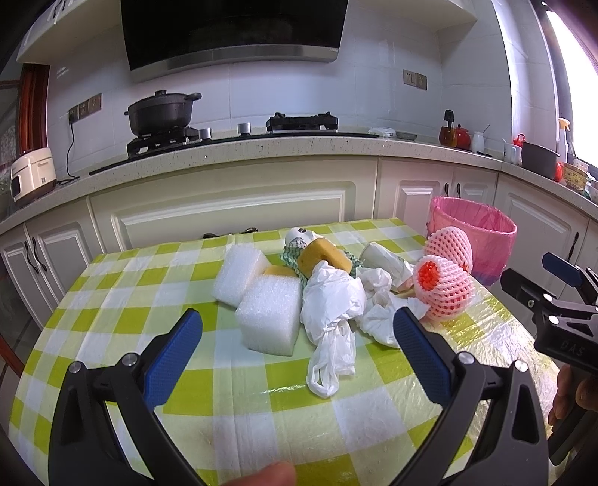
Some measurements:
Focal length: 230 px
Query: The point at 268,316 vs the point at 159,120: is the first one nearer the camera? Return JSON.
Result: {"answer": true}
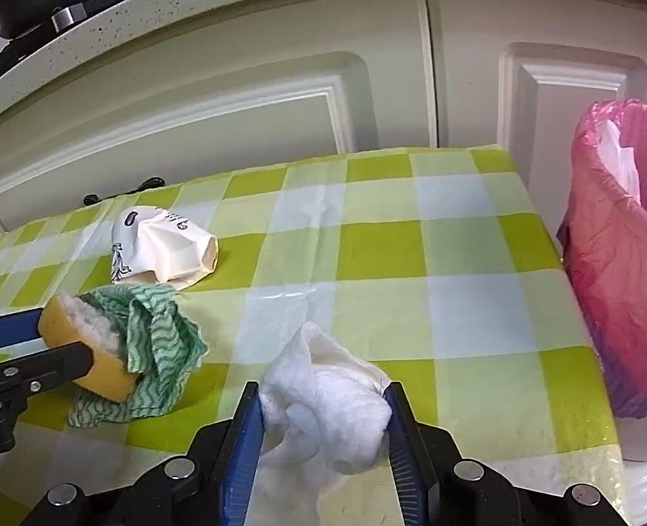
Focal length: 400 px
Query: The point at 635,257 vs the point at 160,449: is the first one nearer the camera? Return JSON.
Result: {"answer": true}
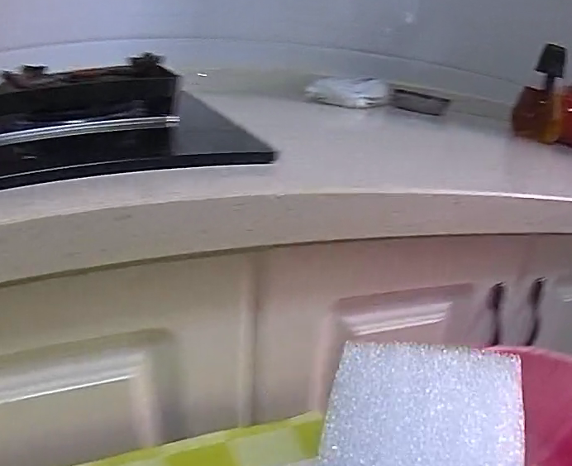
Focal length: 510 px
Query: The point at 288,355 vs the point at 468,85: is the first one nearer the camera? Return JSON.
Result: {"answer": true}
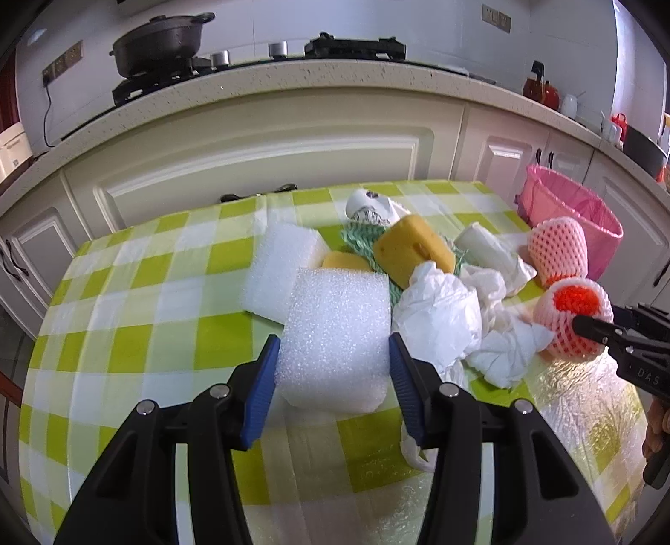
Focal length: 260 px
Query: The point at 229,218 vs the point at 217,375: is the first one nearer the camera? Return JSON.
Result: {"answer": false}
